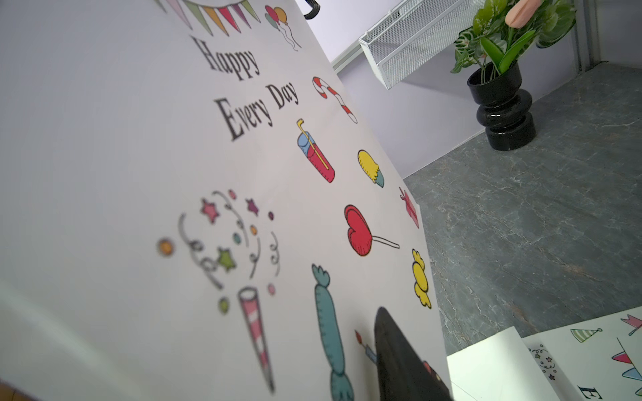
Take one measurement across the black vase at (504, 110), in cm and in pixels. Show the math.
True span: about 17.2 cm
Edge pixels: (496, 77), (515, 148)
Apparent span = sqrt((515 - 496)^2 + (148 - 77)^2) = 73 px
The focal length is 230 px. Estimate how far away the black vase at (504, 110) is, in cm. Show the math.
Distance from the camera = focal length * true span / apparent span = 230 * 17.2 / 73 = 54.2 cm
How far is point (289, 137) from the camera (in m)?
0.118
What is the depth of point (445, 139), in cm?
68.2
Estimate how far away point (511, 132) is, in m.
0.519
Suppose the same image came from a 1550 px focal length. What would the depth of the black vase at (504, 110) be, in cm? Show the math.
Distance from the camera = focal length * true span / apparent span = 1550 * 17.2 / 73 = 365.2 cm
